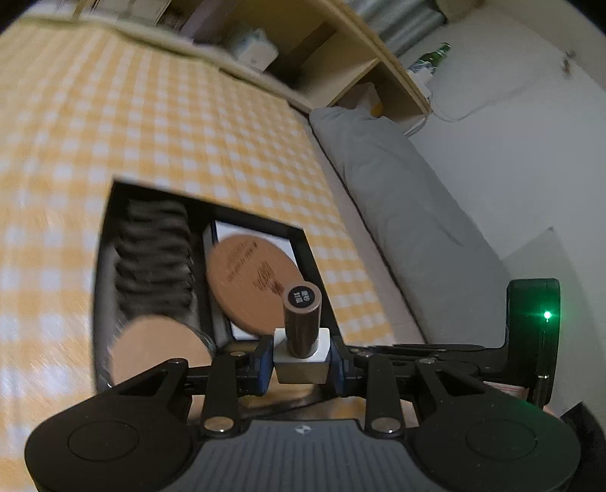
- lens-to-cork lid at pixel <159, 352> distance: 14.8 cm
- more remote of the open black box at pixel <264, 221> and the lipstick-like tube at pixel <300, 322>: The open black box
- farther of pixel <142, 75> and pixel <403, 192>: Pixel <403, 192>
